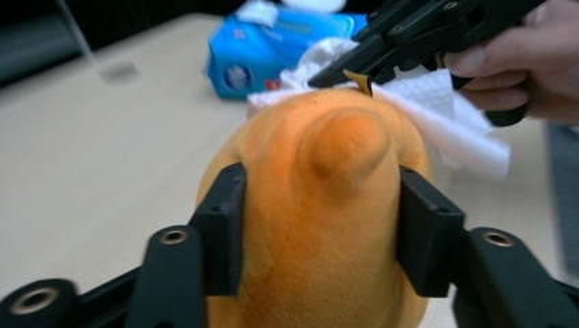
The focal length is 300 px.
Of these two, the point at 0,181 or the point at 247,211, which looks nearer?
the point at 247,211

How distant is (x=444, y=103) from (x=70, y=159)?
32.3 centimetres

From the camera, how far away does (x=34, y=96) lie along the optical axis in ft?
1.26

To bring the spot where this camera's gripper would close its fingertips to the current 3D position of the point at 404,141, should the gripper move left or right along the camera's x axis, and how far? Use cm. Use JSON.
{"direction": "right", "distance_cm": 2.9}

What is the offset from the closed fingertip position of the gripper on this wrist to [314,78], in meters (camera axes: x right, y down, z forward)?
(0.002, -0.048, 0.027)

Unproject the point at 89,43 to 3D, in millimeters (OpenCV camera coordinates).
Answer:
(-1161, -703, 1704)

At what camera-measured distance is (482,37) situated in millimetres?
137

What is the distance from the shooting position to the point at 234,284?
7.3 cm

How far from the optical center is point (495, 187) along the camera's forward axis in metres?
0.24

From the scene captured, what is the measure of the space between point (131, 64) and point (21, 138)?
0.18 metres

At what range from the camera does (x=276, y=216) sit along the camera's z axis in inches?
3.14

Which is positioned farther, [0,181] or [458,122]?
[0,181]

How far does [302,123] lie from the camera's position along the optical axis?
0.283 feet

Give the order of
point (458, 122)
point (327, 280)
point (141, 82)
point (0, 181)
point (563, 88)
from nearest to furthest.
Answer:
1. point (327, 280)
2. point (458, 122)
3. point (563, 88)
4. point (0, 181)
5. point (141, 82)

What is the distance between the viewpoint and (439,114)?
0.13 m

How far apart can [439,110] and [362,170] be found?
7.9 cm

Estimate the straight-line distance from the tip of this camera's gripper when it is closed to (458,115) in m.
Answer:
0.08

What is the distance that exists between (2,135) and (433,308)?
0.44 metres

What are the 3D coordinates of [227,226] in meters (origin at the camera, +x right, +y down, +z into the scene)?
(-0.014, 0.014, 0.068)

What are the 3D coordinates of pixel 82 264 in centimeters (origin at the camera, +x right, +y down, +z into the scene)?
(-14.2, 6.9, 20.2)

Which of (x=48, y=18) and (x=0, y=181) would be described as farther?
(x=48, y=18)

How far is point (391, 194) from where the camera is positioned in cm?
8.2

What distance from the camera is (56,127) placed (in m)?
0.33

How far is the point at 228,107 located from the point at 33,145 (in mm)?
206

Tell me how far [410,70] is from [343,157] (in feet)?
0.32

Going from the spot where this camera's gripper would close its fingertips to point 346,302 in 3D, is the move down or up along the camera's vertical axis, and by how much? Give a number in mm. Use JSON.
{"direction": "down", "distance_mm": 29}

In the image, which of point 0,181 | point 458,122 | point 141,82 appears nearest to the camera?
point 458,122
